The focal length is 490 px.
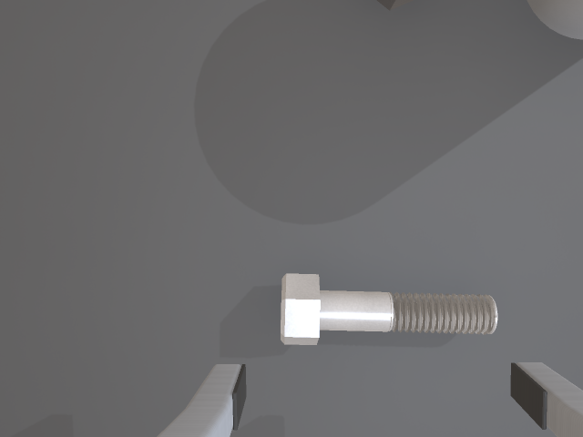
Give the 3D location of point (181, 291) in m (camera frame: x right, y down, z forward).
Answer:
(-0.046, 0.031, 0.208)

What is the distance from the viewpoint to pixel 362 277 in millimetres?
208

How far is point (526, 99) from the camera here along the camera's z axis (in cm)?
20.2

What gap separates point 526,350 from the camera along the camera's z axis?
211 millimetres

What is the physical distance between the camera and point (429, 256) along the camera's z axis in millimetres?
207

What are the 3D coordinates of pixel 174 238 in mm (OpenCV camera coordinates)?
(-49, 9, 206)

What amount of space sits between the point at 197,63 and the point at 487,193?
0.13 meters

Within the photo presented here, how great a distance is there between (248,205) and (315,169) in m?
0.03

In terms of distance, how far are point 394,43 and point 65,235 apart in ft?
0.52

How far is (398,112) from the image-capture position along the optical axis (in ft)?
0.67

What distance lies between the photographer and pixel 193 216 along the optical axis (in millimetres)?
206

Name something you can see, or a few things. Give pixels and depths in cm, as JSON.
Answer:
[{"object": "bolt", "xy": [377, 311], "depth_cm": 18.9}]

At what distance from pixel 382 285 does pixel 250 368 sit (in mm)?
67

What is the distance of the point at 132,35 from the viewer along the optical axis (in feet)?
0.66

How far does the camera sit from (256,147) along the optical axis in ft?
0.67
